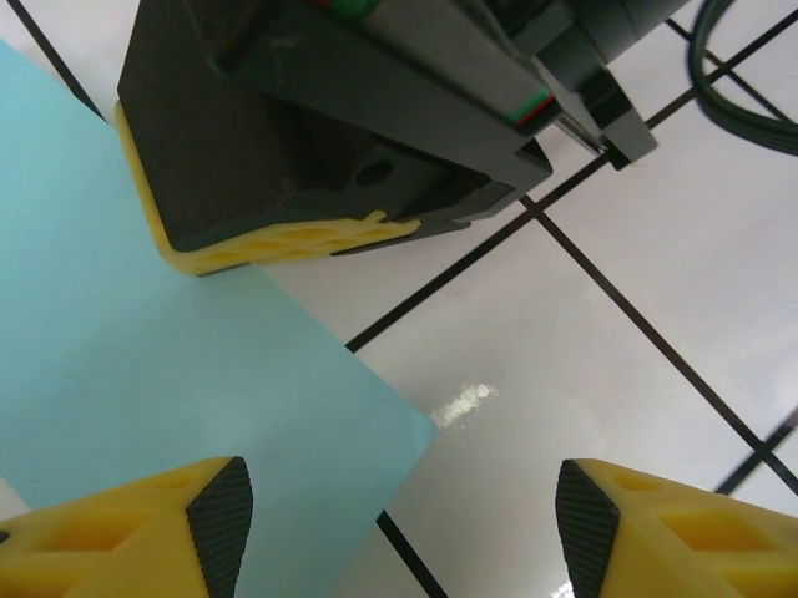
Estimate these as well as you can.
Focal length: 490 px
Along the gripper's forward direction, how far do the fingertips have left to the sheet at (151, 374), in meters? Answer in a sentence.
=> Moving straight along its axis, the tool tip reaches the level of the sheet at (151, 374) after 0.054 m.
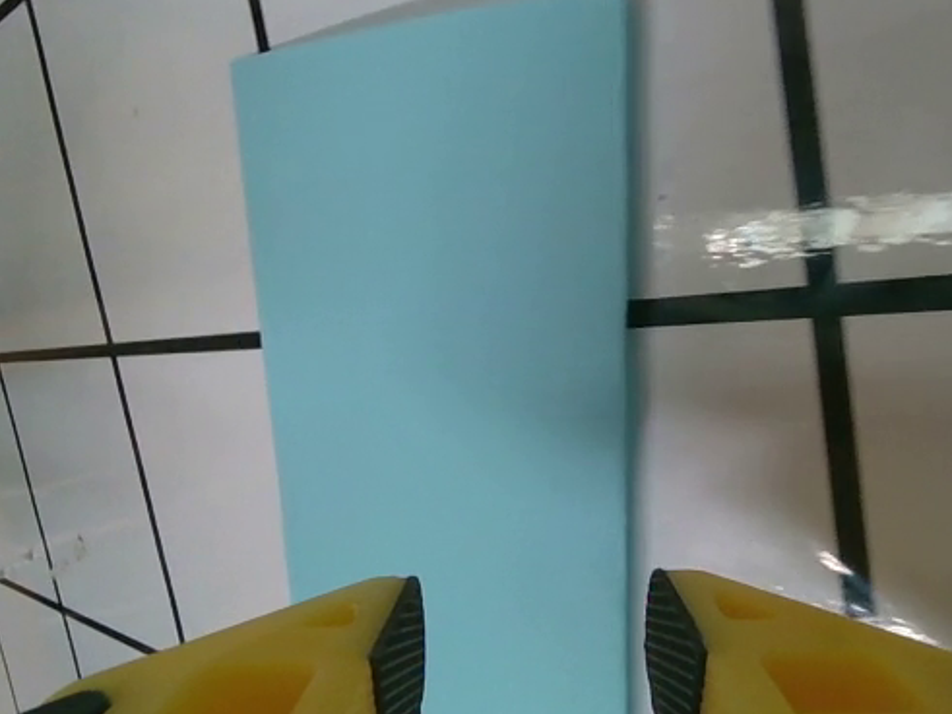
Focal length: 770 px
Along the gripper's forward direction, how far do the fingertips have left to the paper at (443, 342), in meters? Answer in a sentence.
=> Moving straight along its axis, the tool tip reaches the level of the paper at (443, 342) after 0.051 m.
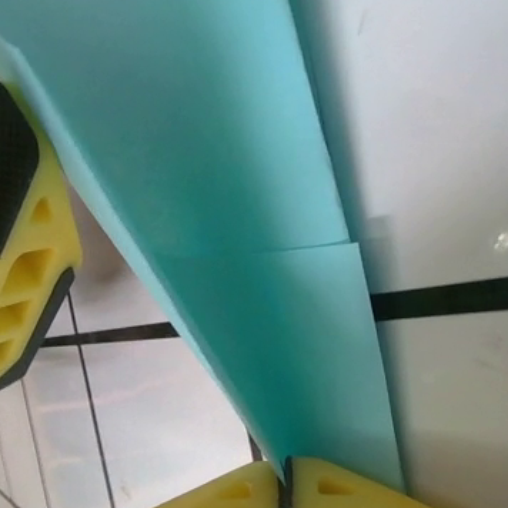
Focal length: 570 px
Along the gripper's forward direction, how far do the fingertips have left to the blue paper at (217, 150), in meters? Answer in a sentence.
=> Moving straight along its axis, the tool tip reaches the level of the blue paper at (217, 150) after 0.018 m.
